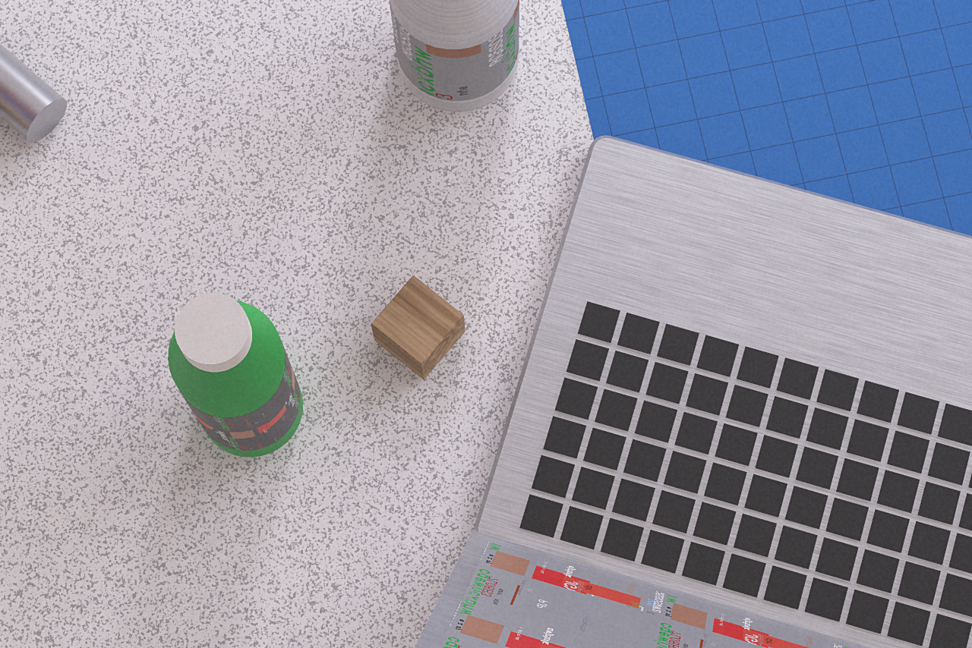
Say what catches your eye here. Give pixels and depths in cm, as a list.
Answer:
- bottle [235,375]: 91.2 cm

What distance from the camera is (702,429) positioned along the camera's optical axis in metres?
1.012

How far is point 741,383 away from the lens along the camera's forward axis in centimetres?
101.9

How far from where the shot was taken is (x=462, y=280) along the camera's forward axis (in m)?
1.046

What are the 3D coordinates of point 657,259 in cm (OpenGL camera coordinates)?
(8.0, 3.0, -103.5)

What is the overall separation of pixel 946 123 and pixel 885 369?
0.429ft

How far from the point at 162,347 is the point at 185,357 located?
14.1 cm

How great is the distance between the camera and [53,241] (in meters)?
1.053

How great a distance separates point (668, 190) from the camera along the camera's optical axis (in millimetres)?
1043

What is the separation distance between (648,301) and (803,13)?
0.169 meters

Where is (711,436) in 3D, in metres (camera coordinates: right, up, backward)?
(0.103, -0.052, -1.011)

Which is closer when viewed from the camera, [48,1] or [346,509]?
[346,509]

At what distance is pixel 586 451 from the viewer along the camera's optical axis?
101.0cm

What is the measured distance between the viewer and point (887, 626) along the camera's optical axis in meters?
0.989

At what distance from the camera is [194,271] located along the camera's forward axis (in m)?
1.048

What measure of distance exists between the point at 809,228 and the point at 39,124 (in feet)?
1.206

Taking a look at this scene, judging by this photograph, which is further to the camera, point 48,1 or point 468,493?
point 48,1
